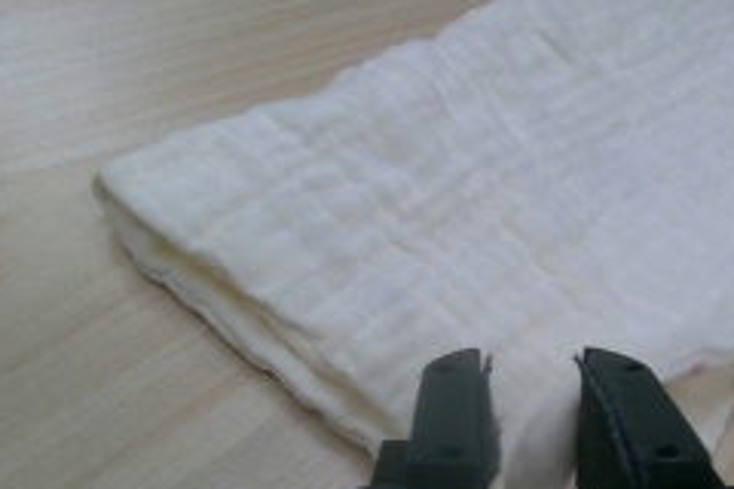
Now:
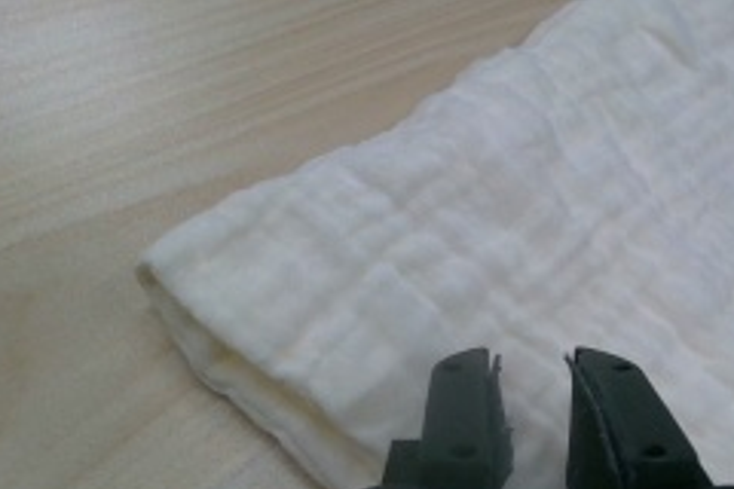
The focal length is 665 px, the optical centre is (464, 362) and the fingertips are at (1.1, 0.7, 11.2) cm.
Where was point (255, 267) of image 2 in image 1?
[183, 178]
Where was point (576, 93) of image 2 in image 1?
[465, 72]
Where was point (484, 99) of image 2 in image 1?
[386, 70]
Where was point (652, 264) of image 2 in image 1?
[517, 201]
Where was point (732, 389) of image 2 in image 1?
[569, 299]
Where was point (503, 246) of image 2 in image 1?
[391, 178]
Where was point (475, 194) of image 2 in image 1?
[370, 137]
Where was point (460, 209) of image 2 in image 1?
[356, 147]
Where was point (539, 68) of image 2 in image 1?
[436, 52]
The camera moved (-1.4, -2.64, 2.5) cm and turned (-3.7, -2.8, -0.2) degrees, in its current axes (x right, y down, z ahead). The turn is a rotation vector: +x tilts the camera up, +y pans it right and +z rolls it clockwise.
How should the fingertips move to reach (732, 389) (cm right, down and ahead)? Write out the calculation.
Match in image 1: (569, 299)
Lens distortion: small
Without the rotation = (569, 299) rotated by (3.7, 2.8, 0.2) degrees = (604, 255)
Shift in y = 255 - 389 = -134 px
Pixels from centre = 255 - 362 = -107 px
Depth = (focal length * move down - pixels from centre * move ahead) / shift = (665 * (-2.64) - (-107) * 2.5) / (-134) = (-1755.6 - (-267.5)) / (-134) = -1488.1 / (-134) = 11.1 cm
Right of the camera = (x - centre x) * depth / focal length = (732 - 464) * 11.1 / 665 = 4.5 cm
Down from the camera = (y - centre y) * depth / focal length = (389 - 362) * 11.1 / 665 = 0.5 cm
From the fingertips = (right, down, depth) - fingertips = (4.5, 0.5, 11.1) - (1.1, 0.7, 11.2) = (3.4, -0.2, -0.1) cm
Between the fingers? maybe
